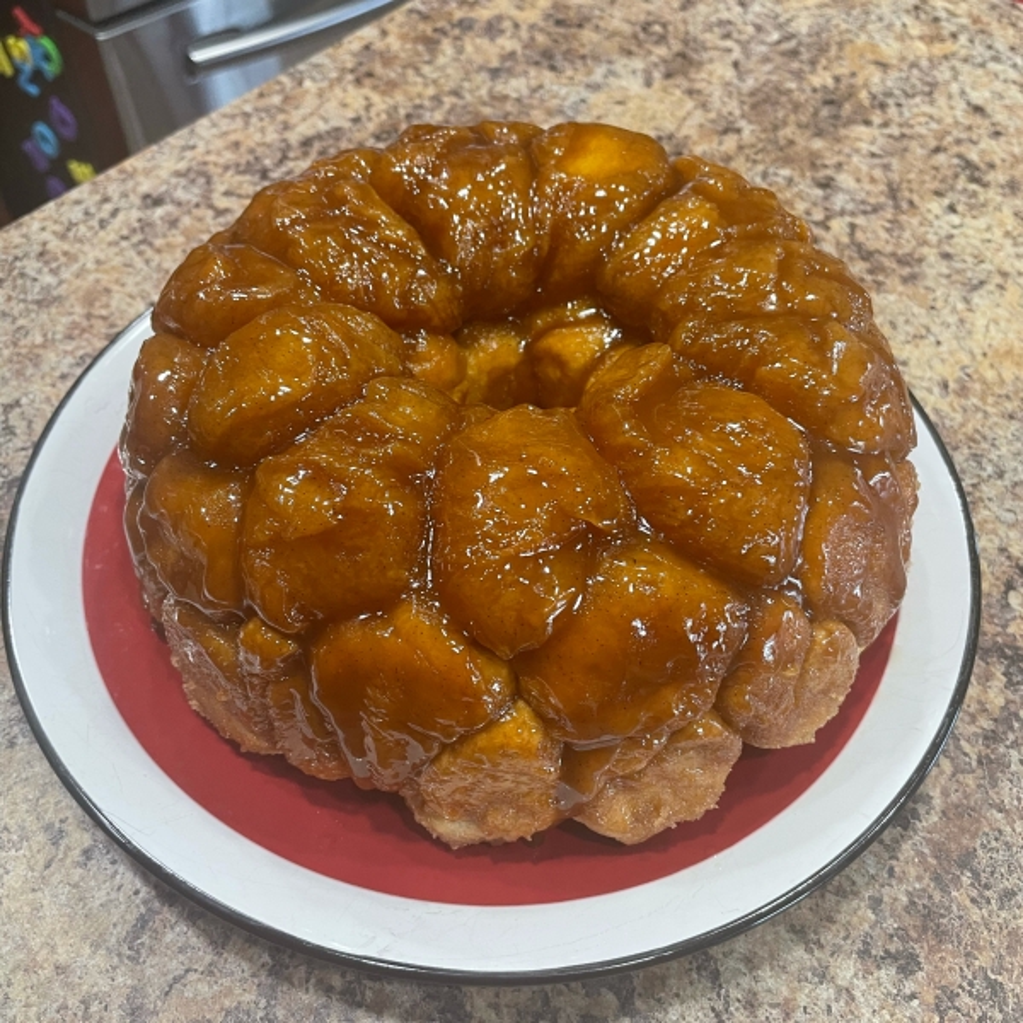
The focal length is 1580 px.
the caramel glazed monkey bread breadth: 245 mm
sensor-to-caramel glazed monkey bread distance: 462 mm
